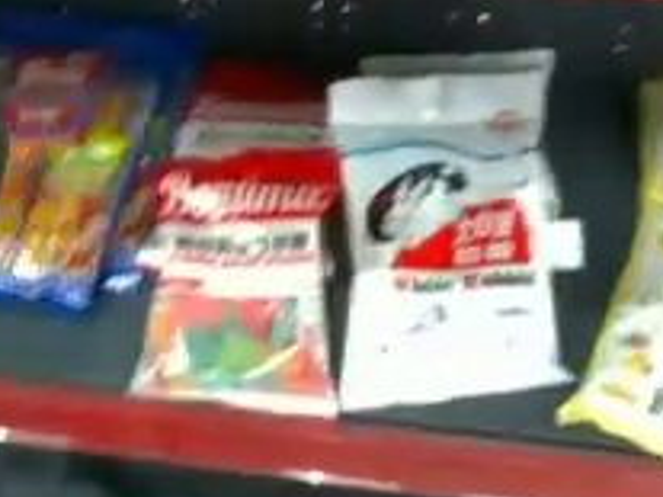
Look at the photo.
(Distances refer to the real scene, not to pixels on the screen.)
Q: how far is it pixel x=94, y=101 to pixel x=514, y=97
Tell me briefly.
A: Roughly 29.1 centimetres.
Q: please estimate depth for pixel x=94, y=101
Answer in a sentence.
A: It's 73.6 centimetres away.
Q: Can you measure pixel x=491, y=56 to pixel x=376, y=264? Tell me briefly.
A: Estimated: 19.6 centimetres.
Q: distance camera pixel x=376, y=264
Tell me briefly.
A: 65.9 centimetres, roughly.
Q: How far away does pixel x=514, y=97 sit from the point where this was shot? Answer in a sentence.
A: I'd say 69.7 centimetres.
Q: How far away does pixel x=440, y=370 sit from the point where this was shot? Answer in a sentence.
A: Its depth is about 64.1 centimetres.
Q: Tell me how far it is between pixel x=421, y=440 and pixel x=440, y=370. Tell me briefly.
A: Roughly 4.3 centimetres.
